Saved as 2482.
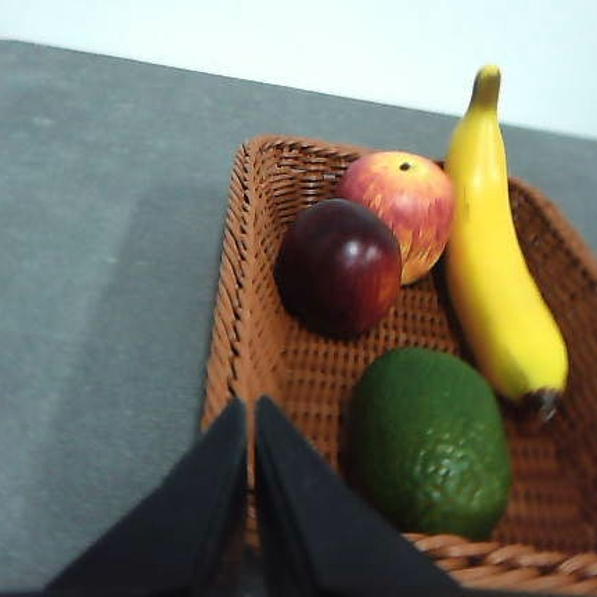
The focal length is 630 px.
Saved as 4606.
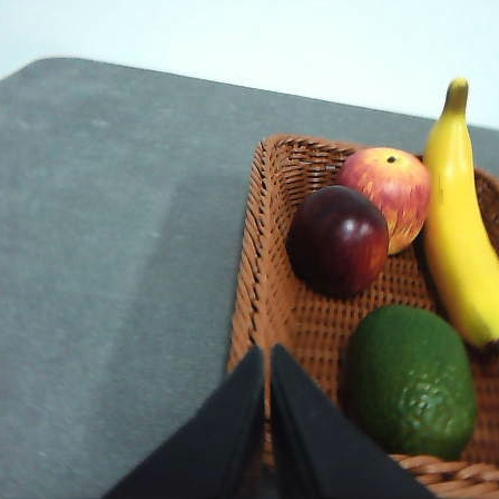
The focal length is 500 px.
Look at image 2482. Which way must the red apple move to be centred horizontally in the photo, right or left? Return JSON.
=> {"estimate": "left"}
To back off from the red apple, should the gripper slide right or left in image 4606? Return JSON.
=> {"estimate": "left"}
